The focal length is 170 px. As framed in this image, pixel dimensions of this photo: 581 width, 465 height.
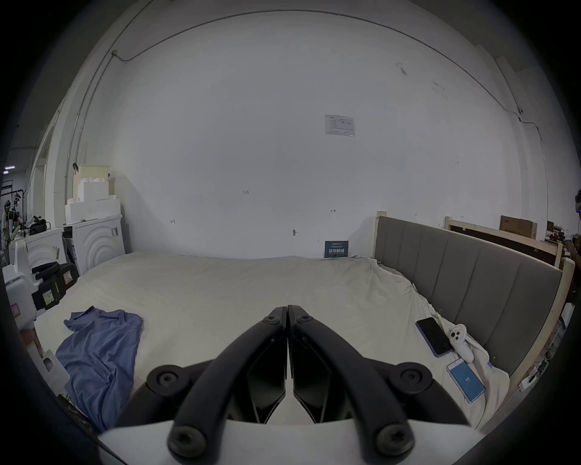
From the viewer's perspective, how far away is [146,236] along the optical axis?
3.951ft

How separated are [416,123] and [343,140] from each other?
765mm

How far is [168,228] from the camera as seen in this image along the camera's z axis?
119.3 cm

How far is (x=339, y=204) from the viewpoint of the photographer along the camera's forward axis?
116.2cm

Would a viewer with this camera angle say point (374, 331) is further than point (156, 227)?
No

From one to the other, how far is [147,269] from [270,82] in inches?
61.79

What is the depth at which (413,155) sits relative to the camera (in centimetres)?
107.7

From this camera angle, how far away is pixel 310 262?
1.070 meters

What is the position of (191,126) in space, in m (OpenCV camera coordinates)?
(-0.787, -0.844, 1.044)

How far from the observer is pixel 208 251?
1219mm

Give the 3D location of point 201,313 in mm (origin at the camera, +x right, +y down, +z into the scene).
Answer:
(-324, 290, 523)

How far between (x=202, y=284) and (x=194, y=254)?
0.597 metres

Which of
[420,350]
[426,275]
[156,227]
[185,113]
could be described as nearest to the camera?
[420,350]

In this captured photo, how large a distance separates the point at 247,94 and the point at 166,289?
4.541 feet

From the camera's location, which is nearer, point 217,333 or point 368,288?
point 217,333

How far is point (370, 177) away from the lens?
1.124 meters

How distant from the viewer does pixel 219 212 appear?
117.1cm

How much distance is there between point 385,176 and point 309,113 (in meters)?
0.726

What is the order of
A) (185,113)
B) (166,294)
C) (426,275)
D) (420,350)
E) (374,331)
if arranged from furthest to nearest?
(185,113) > (166,294) > (426,275) > (374,331) > (420,350)

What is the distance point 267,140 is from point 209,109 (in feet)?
1.881

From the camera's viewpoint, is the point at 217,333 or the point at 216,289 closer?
the point at 217,333

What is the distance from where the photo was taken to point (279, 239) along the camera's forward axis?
1.204 m

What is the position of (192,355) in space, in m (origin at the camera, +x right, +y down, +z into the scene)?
(-0.265, 0.333, 0.338)
